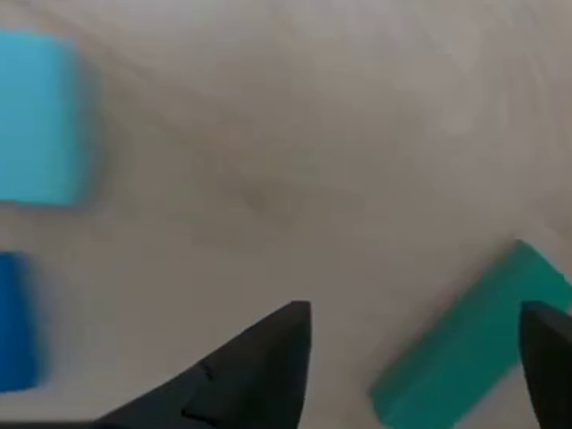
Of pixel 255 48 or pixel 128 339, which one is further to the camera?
pixel 128 339

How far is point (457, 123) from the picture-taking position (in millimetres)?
143

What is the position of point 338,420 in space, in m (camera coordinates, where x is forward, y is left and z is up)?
(0.172, -0.018, -0.072)

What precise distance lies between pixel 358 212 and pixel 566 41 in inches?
3.12

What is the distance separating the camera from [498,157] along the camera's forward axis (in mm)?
147

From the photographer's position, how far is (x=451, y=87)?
14.0cm

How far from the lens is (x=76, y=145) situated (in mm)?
131

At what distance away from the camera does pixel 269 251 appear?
15.2 centimetres

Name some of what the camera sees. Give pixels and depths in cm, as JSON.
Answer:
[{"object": "green rectangular bar", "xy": [473, 344], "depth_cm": 15.6}, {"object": "light blue square block", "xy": [0, 111], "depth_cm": 12.0}]

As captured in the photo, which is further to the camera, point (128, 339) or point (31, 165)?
point (128, 339)

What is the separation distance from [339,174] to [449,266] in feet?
0.158

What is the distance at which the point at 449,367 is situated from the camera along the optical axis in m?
0.158

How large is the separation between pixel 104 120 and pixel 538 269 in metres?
0.133

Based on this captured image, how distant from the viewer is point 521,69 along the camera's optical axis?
0.458ft

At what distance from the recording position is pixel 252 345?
0.082m

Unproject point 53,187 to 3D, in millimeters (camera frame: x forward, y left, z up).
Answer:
(125, 52, 6)
